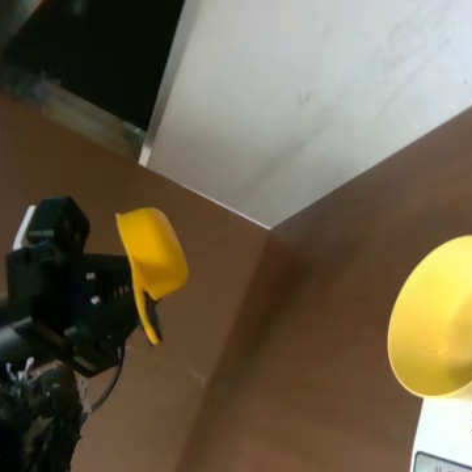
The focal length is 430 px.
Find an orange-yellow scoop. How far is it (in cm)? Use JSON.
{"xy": [147, 234], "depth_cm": 27.8}
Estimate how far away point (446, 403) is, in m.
0.325
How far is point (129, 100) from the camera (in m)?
0.866
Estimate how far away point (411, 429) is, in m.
0.390
